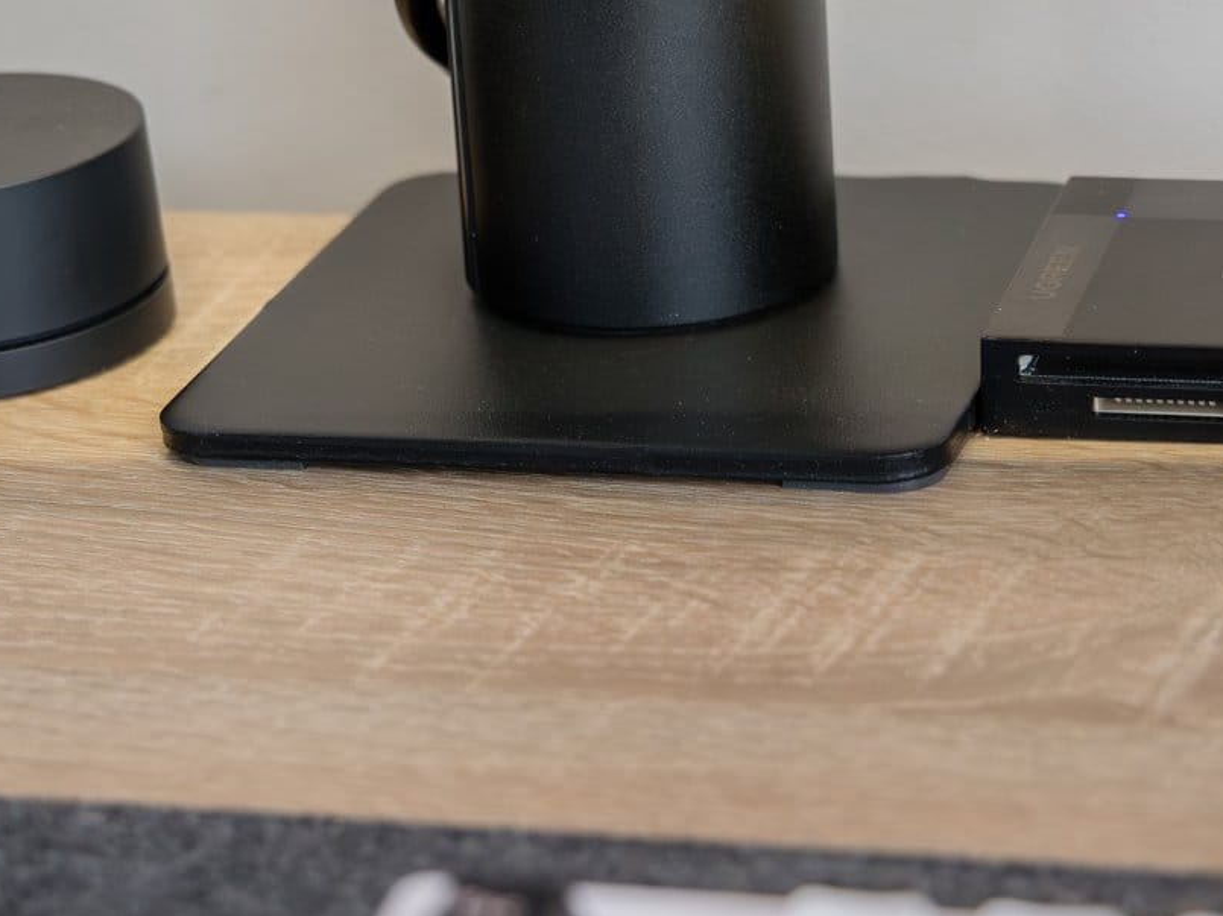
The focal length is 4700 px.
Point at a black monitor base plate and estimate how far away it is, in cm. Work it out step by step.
Position in the image: (623, 397)
Endpoints: (167, 409), (982, 330)
Size in the image = √((982 − 167)² + (409 − 330)²) = 819 px
True size ≈ 11.3 cm
Distance from the camera = focal length × true size / size in the image = 4700 × 11.3 / 819 = 64.8 cm
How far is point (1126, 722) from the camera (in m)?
0.555
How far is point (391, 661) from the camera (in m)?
0.582
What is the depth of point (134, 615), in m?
0.598
